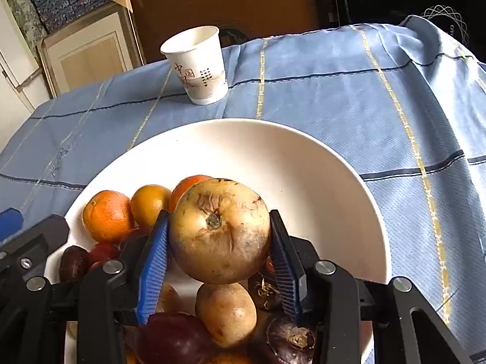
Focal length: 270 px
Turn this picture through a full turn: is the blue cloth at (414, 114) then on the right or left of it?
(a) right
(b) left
(a)
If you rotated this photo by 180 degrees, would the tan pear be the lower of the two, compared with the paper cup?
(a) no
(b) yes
(a)
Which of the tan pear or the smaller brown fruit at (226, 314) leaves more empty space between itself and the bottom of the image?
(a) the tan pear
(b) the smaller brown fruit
(a)
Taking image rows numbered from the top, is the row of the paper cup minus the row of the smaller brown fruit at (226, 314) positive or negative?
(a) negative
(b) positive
(a)
